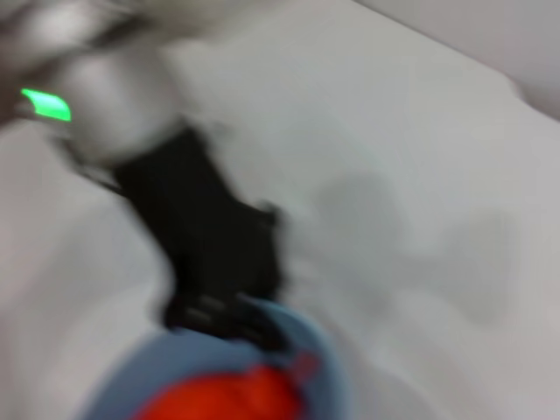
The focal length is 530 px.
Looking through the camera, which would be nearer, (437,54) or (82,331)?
(82,331)

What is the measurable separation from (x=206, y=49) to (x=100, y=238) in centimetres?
30.8

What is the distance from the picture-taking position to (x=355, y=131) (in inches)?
19.89

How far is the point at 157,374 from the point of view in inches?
14.74

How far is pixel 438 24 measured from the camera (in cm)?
57.5

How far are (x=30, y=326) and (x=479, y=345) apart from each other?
34.7cm

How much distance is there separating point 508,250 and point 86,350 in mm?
323

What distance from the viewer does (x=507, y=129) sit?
0.463 meters

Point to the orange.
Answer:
[228, 398]

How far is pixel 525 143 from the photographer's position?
448 mm

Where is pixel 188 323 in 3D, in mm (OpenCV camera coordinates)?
(-52, 60, 283)

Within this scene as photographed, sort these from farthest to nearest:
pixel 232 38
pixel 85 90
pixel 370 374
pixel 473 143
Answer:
1. pixel 232 38
2. pixel 473 143
3. pixel 370 374
4. pixel 85 90

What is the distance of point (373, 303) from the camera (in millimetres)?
376

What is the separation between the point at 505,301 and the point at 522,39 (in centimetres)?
26.9

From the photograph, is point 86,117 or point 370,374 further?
point 370,374

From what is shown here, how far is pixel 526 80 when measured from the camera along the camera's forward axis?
0.505 meters

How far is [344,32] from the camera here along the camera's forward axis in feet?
2.073

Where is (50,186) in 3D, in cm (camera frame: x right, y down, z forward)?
(-24.7, -2.6, 56.0)
